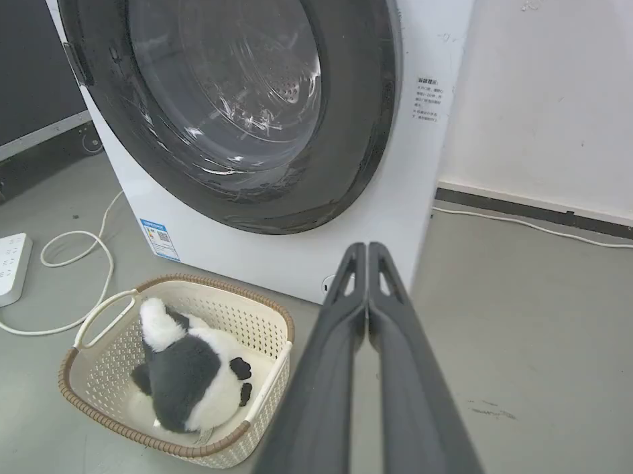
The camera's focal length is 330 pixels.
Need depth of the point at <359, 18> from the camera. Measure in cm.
Its depth is about 31.1 cm.
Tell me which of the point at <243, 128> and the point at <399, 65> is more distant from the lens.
The point at <243, 128> is the farther one.
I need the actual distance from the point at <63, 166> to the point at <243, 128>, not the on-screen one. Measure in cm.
Roughly 108.6 cm in a straight line.
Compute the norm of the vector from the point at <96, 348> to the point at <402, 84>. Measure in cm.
Estimated: 57.1 cm.
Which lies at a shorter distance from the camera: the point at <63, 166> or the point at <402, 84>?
The point at <402, 84> is in front.
